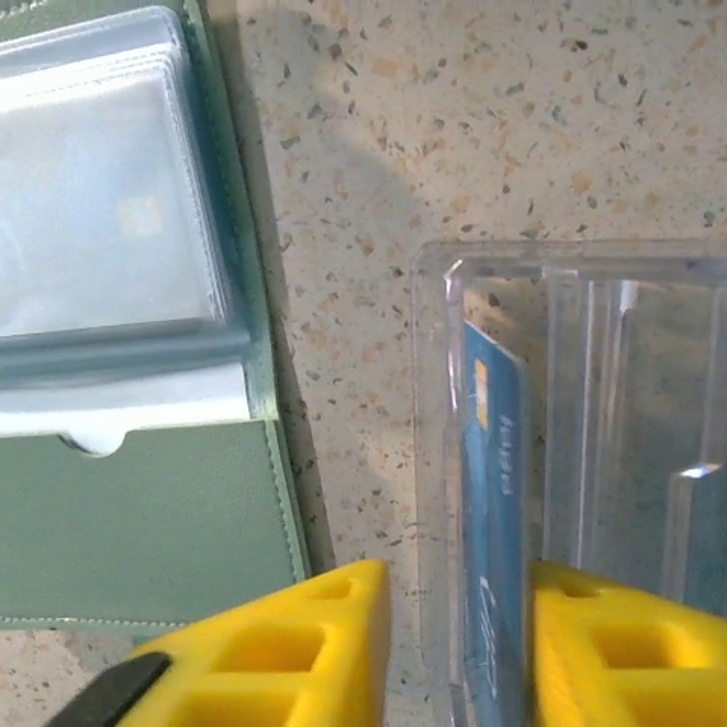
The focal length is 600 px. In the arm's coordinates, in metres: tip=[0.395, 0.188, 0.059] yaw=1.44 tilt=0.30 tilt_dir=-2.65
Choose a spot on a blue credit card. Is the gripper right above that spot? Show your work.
Blue credit card: at (492, 515)
Going straight down, the gripper lands at: (489, 477)
Gap right in the image ~ 0.006 m
Gap up in the image ~ 0.015 m (measured parallel to the ground, though from here the point appears below the landing spot)
Image right, in the arm's axes = (cos(yaw), sin(yaw)) = (cos(1.44), sin(1.44)) = (0.130, 0.991)
Image up, in the arm's axes = (-sin(yaw), cos(yaw)) = (-0.991, 0.130)
Move = gap right * image right + gap up * image up = 0.006 * (0.130, 0.991) + 0.015 * (-0.991, 0.130) = (-0.014, 0.008) m
Goal = tip + move = (0.395, 0.188) + (-0.014, 0.008) = (0.381, 0.196) m
Length of the move = sqrt((-0.014)**2 + 0.008**2) = 0.016 m
Lined up (within 0.02 m)? 0.016 < 0.02, so yes
